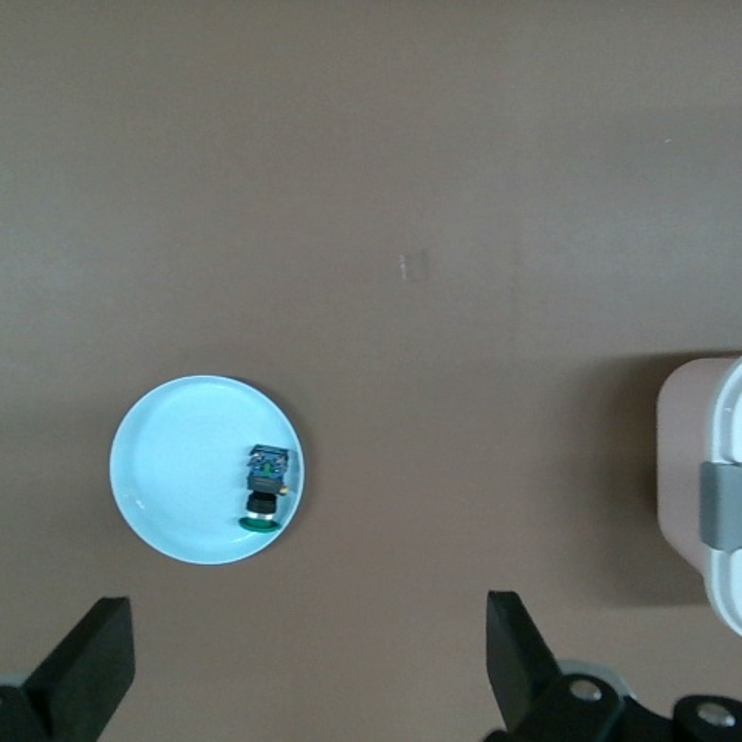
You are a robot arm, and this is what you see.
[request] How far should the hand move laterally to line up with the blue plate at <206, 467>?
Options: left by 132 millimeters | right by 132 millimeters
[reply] left by 132 millimeters
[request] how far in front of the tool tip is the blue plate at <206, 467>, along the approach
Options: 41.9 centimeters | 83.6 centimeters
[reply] 41.9 centimeters
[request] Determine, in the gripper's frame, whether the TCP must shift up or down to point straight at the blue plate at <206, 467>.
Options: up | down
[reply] down
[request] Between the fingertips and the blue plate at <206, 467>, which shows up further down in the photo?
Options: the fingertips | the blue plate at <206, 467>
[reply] the fingertips
